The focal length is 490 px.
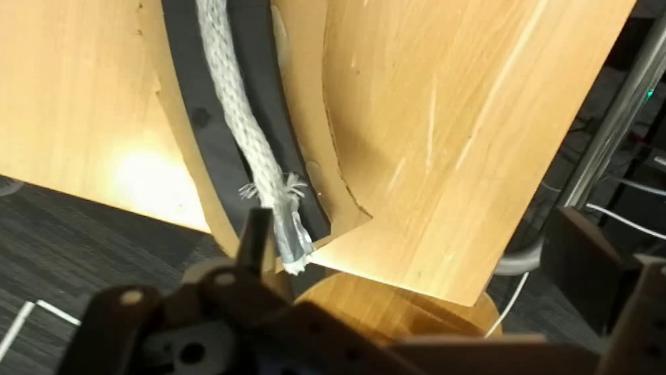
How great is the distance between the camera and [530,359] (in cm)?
9.2

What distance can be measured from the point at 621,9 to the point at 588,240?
30.8 cm

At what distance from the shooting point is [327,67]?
0.387 metres

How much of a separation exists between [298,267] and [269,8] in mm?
173

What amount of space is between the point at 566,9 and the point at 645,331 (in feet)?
1.125

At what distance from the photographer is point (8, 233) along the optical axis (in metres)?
1.495

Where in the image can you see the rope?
(234, 103)

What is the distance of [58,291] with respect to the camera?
5.139 feet

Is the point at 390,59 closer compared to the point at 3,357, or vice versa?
the point at 390,59

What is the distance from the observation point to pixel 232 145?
0.325m

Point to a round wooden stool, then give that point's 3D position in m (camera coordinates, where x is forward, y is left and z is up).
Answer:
[394,303], at (0.482, -0.061, -0.116)

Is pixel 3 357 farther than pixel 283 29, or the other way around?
pixel 3 357

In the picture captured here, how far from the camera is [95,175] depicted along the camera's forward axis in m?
0.420

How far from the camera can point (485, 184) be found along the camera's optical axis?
419mm

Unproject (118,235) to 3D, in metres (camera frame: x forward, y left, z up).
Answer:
(1.497, 0.661, -0.148)

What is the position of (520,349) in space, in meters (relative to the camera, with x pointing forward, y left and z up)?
(0.095, -0.037, -0.032)

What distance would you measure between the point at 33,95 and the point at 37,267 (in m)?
1.373

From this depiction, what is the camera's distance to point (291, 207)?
331mm

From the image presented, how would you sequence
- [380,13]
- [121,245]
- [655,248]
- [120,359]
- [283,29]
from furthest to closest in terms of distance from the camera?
[121,245]
[655,248]
[380,13]
[283,29]
[120,359]
